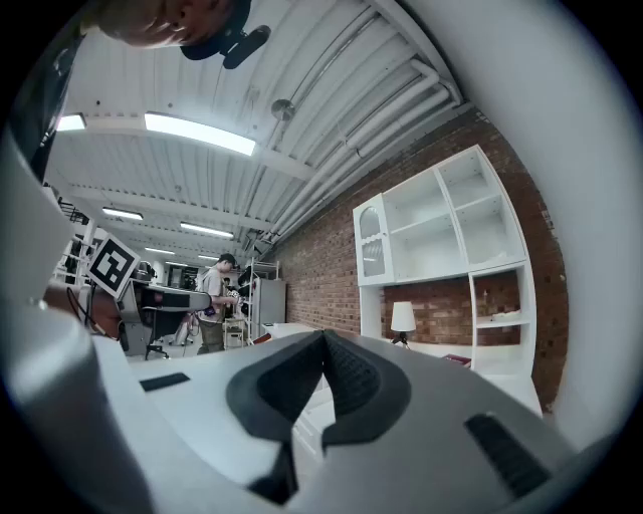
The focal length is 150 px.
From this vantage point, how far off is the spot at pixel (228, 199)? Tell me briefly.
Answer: The camera is separated from the spot at pixel (228, 199) by 8.5 ft.
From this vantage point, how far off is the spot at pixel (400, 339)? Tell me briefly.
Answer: The camera is separated from the spot at pixel (400, 339) by 2.8 ft.
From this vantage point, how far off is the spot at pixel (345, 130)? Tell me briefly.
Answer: The camera is separated from the spot at pixel (345, 130) by 4.7 ft.
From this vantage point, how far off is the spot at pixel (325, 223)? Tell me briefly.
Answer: The camera is separated from the spot at pixel (325, 223) by 7.4 ft.
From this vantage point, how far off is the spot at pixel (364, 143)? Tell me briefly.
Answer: The camera is separated from the spot at pixel (364, 143) by 4.5 ft.
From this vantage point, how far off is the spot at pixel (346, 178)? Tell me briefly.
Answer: The camera is separated from the spot at pixel (346, 178) by 5.7 ft.
